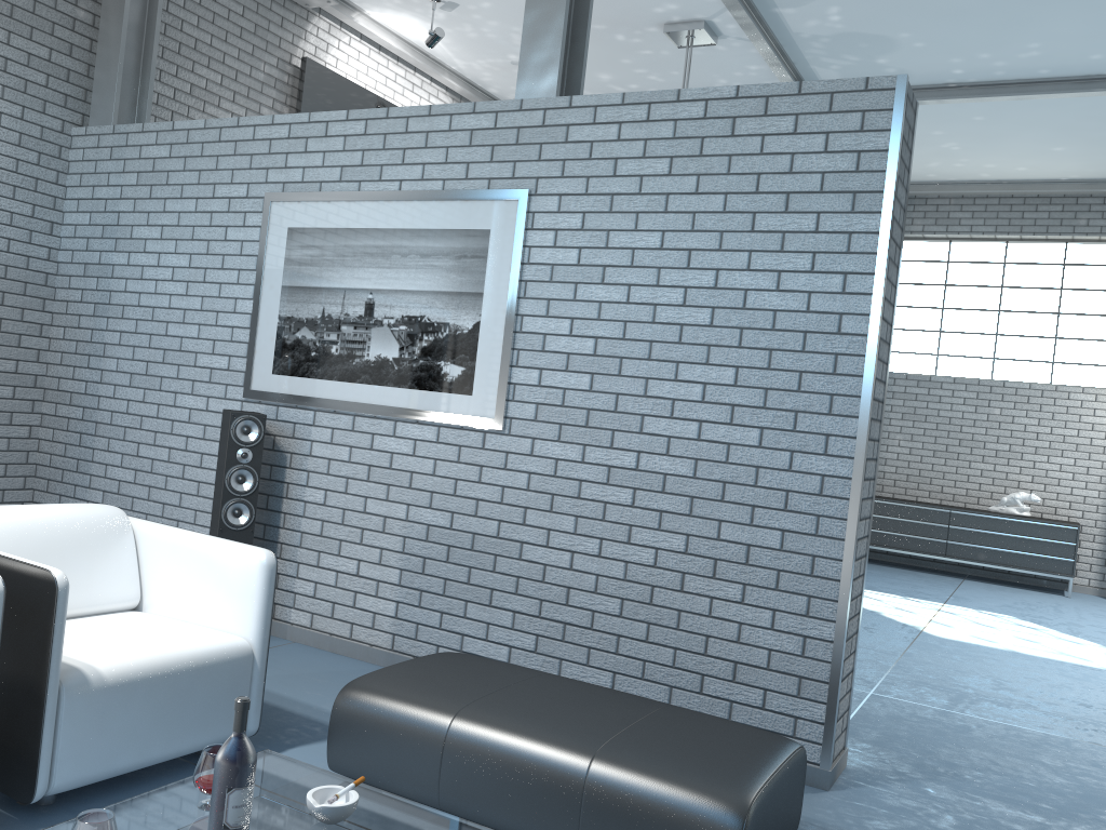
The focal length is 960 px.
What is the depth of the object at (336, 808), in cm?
200.8
